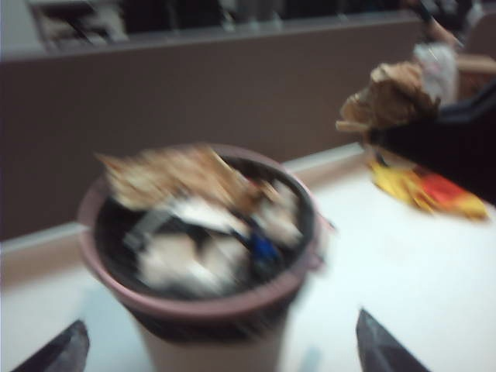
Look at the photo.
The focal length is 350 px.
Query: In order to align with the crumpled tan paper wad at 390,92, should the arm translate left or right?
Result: right
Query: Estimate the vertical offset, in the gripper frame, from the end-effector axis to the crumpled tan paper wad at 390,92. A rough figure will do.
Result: up by 3 cm
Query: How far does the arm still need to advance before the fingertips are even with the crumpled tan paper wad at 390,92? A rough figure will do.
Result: 14 cm
